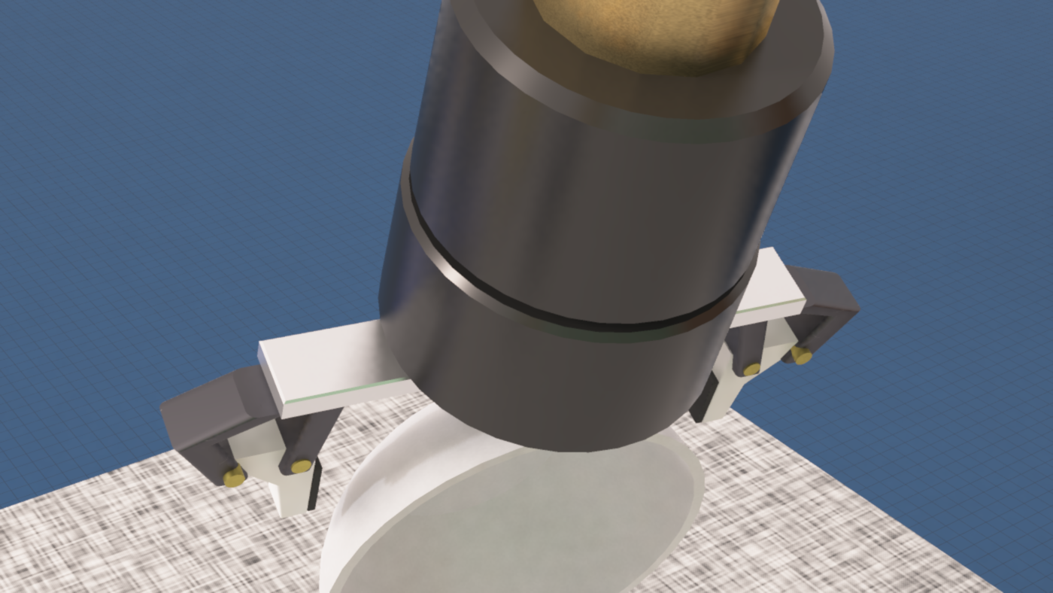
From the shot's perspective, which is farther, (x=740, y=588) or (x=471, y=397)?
(x=740, y=588)

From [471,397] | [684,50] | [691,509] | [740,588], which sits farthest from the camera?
[740,588]

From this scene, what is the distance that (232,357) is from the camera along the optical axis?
2239 mm

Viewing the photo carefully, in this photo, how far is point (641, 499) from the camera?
46.3 cm

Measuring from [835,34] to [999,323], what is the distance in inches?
42.70

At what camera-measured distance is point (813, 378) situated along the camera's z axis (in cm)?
218.6

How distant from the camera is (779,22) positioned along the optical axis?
12.82 inches

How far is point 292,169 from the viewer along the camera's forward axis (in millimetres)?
2739

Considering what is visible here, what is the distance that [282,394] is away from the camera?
0.36m

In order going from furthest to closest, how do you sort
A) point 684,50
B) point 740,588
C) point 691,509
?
point 740,588 → point 691,509 → point 684,50

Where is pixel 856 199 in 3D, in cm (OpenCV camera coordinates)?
(49.7, -14.6, 263.3)

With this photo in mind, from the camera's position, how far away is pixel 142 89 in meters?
3.04

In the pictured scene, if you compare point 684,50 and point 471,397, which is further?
point 471,397

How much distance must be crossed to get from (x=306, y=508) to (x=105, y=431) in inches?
68.83

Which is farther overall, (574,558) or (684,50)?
(574,558)

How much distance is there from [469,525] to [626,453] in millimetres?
49

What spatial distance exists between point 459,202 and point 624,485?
15.5 cm

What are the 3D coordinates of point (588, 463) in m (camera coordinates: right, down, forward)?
(0.017, 0.045, 0.467)

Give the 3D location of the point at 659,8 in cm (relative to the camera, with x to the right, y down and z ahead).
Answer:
(2.3, -4.9, 29.7)

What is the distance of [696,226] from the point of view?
321 mm

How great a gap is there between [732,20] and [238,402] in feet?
0.44

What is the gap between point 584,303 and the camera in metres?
0.33

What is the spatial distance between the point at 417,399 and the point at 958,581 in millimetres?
239
